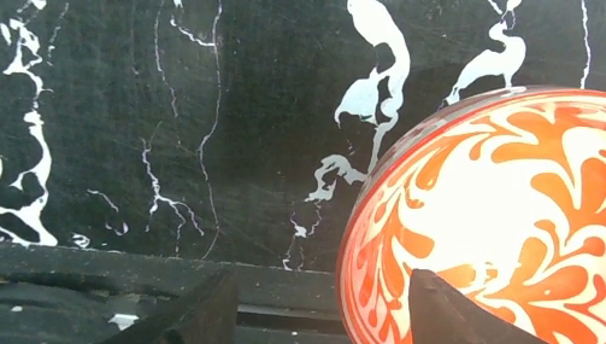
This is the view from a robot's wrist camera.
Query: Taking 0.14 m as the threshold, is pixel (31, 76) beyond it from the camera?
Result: yes
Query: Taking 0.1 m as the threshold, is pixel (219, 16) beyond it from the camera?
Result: yes
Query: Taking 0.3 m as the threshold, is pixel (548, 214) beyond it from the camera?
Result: no
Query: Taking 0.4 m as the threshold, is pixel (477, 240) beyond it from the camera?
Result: no
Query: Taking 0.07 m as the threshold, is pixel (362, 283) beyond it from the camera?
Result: yes
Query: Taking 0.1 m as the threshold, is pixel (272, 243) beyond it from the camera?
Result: yes
